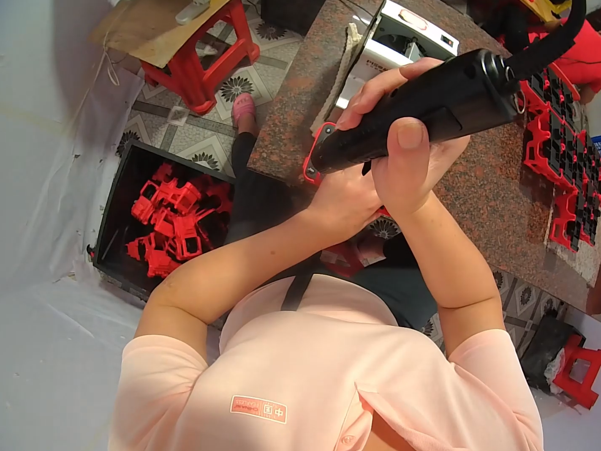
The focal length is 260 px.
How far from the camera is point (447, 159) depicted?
14.0cm

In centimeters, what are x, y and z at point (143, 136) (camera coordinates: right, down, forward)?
(-73.3, -41.7, 100.5)

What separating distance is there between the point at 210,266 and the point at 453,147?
0.879 ft

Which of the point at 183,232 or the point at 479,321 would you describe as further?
the point at 183,232

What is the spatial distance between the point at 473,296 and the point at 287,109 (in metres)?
0.375

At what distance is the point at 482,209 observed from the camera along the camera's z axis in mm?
436

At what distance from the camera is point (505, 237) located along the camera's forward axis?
447mm

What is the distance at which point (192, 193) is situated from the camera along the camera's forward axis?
765mm

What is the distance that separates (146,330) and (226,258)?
127 mm

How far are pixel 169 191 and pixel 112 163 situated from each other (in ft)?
1.865

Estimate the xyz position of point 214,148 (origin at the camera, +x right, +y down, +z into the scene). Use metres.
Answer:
(-0.367, -0.329, 1.038)

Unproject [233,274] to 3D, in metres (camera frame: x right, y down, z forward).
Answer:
(-0.077, 0.056, 0.287)

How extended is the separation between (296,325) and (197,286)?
12.2 centimetres

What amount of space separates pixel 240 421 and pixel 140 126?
1.279 metres

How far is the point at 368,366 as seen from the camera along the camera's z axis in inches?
7.82

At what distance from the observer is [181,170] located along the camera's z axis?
873mm

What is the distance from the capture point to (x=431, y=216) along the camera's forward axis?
0.199 meters

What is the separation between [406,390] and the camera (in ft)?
0.581

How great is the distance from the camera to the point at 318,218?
0.308 metres
